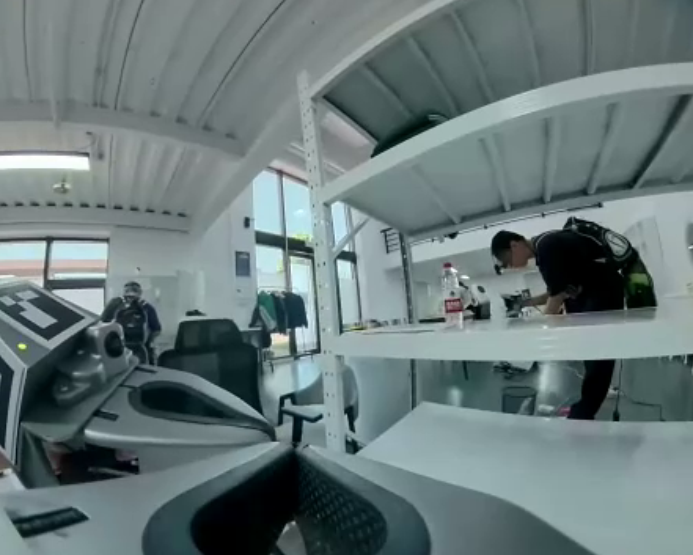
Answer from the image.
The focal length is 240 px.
From the lens, the spot at pixel x=209, y=343 is about 1.02 m away.
The depth of the spot at pixel x=313, y=290 is 5.22 m.
The Euclidean distance from the spot at pixel x=470, y=379 to the spot at pixel x=274, y=389 measures 2.57 m.
The range from the camera to the spot at pixel x=172, y=264 is 2.96 m.
The spot at pixel x=483, y=139 has a depth from the camera of 0.48 m.
A straight line from the spot at pixel x=313, y=290 to the spot at pixel x=483, y=139 would be 4.88 m long.
